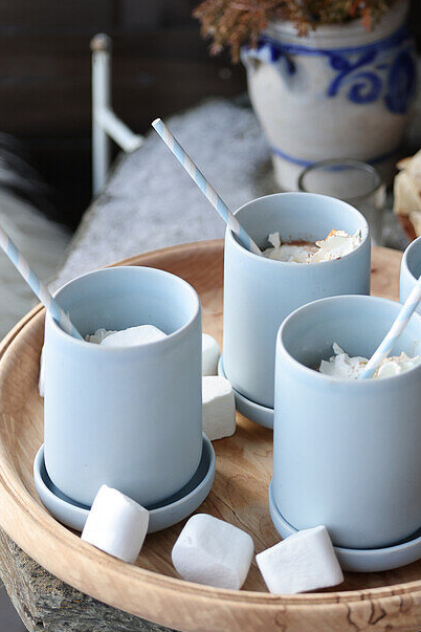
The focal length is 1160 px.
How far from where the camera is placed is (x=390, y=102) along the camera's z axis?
1.34 m

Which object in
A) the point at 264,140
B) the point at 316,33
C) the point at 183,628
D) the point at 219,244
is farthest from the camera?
the point at 264,140

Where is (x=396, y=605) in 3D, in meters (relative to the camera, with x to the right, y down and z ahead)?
(0.11, 0.16, 0.65)

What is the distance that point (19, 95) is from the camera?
1.79 m

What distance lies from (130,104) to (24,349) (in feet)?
3.16

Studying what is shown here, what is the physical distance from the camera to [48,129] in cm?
182

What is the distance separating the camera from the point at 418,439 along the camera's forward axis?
0.66m

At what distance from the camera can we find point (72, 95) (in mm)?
1792

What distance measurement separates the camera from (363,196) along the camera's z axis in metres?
1.14

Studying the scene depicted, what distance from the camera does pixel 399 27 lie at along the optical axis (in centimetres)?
131

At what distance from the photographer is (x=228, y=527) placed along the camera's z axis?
0.69 m

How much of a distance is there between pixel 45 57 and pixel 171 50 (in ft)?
0.62

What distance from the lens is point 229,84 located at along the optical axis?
177 cm

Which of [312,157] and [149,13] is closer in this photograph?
[312,157]

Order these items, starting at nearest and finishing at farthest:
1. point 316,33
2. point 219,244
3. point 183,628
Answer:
point 183,628 → point 219,244 → point 316,33

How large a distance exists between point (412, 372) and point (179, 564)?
0.18 m

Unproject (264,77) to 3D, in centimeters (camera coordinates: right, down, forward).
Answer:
(6, -28, 134)

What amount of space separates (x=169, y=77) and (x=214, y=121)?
0.18 meters

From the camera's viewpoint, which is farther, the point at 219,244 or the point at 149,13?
the point at 149,13

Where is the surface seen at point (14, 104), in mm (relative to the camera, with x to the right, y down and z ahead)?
(-301, -325, 1799)

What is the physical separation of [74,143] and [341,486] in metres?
1.25

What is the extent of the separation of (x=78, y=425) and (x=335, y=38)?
0.72m

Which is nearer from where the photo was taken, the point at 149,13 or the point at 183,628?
the point at 183,628
